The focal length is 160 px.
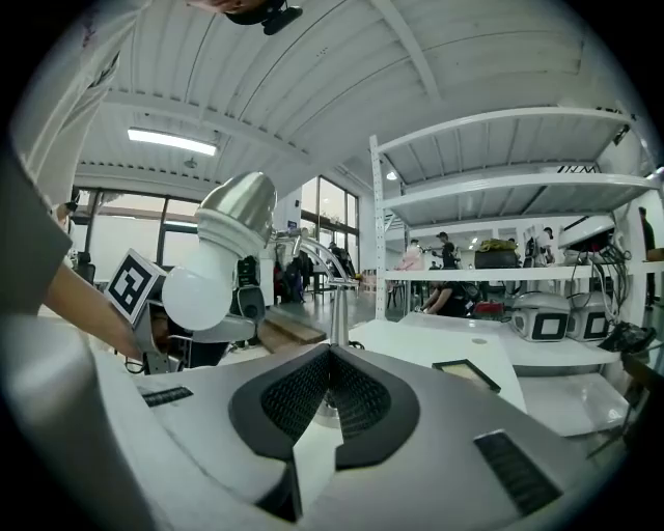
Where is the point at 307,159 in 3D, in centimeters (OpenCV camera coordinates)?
(-37.6, -163.1, 213.1)

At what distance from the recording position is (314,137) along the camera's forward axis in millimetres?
1785

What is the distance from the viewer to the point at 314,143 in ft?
6.240

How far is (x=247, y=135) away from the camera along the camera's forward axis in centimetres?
146.6

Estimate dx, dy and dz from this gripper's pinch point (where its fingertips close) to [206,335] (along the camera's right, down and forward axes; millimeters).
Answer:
(-133, 26, 32)

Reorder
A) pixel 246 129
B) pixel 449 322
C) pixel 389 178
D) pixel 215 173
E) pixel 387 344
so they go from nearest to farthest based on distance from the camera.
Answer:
pixel 387 344
pixel 449 322
pixel 246 129
pixel 215 173
pixel 389 178

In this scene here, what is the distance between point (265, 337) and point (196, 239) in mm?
2619

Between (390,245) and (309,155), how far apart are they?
18.078ft

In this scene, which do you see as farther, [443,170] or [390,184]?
[390,184]

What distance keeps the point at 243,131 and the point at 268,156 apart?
704 millimetres

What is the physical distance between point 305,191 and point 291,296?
3.126 m

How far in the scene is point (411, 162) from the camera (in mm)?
976

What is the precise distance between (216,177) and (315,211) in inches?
114.91

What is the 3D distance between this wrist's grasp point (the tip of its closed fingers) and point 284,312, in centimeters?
302.9

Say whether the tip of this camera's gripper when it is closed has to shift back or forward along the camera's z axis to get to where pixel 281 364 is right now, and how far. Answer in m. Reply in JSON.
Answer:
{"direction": "back", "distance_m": 0.036}

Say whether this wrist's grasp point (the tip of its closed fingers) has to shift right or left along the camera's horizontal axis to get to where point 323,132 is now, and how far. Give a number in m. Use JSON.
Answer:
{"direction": "left", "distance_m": 0.109}

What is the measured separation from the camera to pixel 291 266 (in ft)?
11.845

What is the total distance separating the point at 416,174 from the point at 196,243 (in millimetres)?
3954

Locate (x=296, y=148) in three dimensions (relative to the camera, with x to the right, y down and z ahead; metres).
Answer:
(-0.528, -1.716, 1.972)

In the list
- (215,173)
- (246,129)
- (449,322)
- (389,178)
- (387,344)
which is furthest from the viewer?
(389,178)

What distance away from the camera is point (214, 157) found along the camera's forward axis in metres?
1.904

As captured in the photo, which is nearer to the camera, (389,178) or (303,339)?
(303,339)

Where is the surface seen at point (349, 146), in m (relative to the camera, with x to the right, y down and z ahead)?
(0.224, -1.543, 1.753)

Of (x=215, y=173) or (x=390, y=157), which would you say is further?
(x=215, y=173)

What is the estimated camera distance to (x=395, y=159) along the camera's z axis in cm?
96.4

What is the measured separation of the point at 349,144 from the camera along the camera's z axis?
1.738 m

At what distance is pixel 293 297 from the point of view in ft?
12.074
